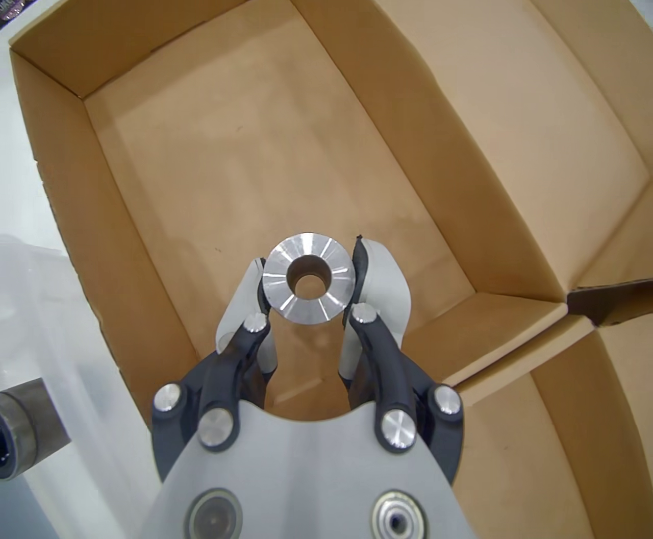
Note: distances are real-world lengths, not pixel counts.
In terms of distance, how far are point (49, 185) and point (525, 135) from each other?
0.882 feet

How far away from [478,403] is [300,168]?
21.8 cm

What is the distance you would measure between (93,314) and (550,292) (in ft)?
0.763

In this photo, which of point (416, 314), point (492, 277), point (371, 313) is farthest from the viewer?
point (416, 314)

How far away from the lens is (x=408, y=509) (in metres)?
0.044

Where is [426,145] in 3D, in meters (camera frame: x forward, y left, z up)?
(0.145, -0.066, 0.069)

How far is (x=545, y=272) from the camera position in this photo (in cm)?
11.2

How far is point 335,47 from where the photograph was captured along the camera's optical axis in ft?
0.573

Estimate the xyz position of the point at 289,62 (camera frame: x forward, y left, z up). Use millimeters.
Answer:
(191, 24, 159)

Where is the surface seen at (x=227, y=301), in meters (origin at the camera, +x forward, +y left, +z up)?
(0.181, 0.068, -0.032)

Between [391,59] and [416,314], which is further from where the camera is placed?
[416,314]

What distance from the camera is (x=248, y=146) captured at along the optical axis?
0.618 feet

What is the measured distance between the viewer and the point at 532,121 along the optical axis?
12.8cm

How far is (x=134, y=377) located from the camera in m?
0.119

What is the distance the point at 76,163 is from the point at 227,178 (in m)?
0.101

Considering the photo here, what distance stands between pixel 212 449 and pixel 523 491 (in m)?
0.250

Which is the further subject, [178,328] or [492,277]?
[178,328]

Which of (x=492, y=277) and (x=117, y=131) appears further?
(x=117, y=131)

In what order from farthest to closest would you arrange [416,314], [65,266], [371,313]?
[416,314] > [65,266] > [371,313]

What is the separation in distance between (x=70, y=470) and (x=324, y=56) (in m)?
0.406

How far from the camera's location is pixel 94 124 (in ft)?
0.647

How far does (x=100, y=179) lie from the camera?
176 millimetres

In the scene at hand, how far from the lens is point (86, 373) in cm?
18.6
